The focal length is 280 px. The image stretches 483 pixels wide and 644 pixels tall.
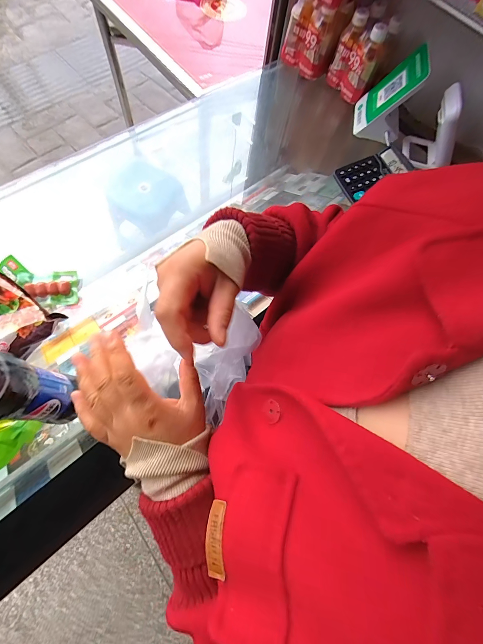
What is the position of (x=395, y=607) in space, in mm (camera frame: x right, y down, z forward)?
(71, 131, 129)

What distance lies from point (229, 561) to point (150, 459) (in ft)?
0.324

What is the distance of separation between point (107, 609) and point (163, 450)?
51.09 inches

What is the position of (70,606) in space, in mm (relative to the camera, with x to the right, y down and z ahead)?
(-620, 1031, 1024)

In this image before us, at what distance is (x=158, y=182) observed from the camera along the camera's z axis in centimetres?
119.0

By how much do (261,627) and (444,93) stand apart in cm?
92.2

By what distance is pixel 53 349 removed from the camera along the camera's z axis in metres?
0.674

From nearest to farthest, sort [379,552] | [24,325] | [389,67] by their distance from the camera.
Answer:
[379,552], [24,325], [389,67]

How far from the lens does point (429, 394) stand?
172 millimetres

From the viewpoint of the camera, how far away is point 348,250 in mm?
261

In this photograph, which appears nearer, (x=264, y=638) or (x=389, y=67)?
(x=264, y=638)

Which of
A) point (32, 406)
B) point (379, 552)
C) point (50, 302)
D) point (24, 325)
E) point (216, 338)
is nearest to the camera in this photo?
point (379, 552)

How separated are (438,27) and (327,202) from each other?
1.268 ft

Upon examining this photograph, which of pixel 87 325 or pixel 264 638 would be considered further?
pixel 87 325

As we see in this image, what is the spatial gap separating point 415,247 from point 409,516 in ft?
0.555

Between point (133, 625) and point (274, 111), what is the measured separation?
1784mm

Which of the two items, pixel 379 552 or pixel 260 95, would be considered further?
pixel 260 95

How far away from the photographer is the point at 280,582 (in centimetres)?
16.1

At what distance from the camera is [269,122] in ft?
2.781

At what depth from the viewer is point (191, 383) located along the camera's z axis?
27.0cm

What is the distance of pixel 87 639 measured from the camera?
992 millimetres

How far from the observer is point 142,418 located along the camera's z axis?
23.4 centimetres

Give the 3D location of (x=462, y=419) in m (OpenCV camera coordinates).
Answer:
(0.122, 0.054, 0.156)
